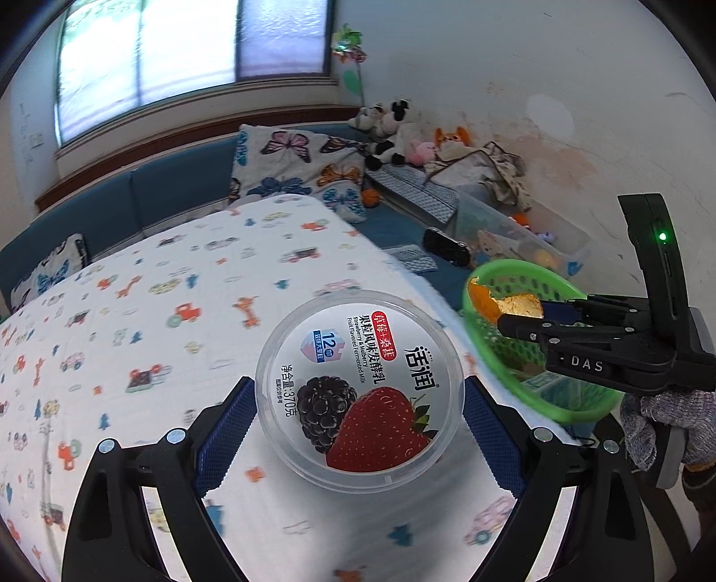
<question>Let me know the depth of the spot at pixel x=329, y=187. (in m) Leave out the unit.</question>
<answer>1.070</answer>
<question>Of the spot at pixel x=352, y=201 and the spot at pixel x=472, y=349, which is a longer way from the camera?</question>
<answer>spot at pixel x=352, y=201</answer>
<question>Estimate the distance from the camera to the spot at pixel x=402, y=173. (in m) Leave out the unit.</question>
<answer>1.104</answer>
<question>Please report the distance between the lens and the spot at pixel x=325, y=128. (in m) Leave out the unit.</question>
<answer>1.133</answer>
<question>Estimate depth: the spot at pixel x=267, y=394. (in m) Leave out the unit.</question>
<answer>0.102</answer>
